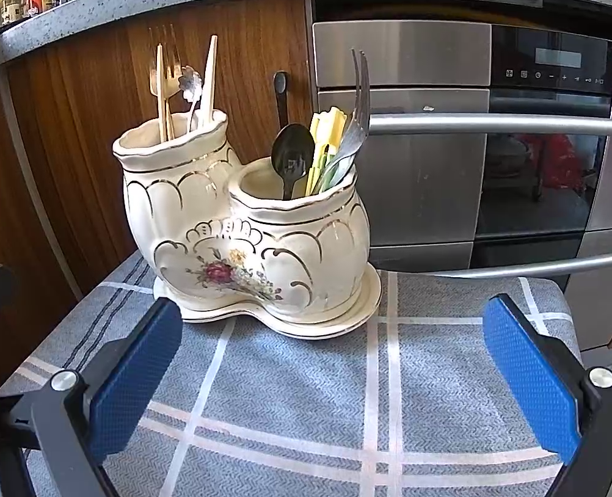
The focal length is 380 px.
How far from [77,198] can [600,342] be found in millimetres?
1021

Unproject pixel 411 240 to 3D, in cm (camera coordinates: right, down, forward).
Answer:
(14.1, -0.9, 49.1)

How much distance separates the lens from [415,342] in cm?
25.8

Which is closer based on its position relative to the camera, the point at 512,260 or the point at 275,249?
the point at 275,249

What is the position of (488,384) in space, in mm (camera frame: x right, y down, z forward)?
(118, 94, 217)

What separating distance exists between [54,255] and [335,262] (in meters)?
0.574

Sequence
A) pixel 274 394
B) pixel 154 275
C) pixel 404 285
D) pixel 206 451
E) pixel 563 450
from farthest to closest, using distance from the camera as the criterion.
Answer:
pixel 154 275
pixel 404 285
pixel 274 394
pixel 206 451
pixel 563 450

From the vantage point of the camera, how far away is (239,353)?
27.1 cm

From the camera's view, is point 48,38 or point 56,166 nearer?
point 48,38

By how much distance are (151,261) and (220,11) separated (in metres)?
0.280

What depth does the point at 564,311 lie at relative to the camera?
0.255 meters

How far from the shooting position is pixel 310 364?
0.840 ft

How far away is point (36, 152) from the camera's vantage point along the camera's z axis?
463 millimetres

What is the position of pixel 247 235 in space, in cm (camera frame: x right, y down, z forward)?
(-3.5, -0.7, 22.5)

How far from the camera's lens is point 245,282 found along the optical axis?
250mm

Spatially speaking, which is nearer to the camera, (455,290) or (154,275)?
(455,290)

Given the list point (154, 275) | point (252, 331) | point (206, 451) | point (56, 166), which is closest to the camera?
point (206, 451)

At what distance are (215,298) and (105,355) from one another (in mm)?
194

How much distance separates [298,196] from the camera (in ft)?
0.859

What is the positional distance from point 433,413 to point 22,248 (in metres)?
0.607

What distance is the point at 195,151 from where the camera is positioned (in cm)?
21.7

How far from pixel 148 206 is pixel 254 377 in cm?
13.5

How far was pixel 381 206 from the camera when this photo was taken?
0.465 metres
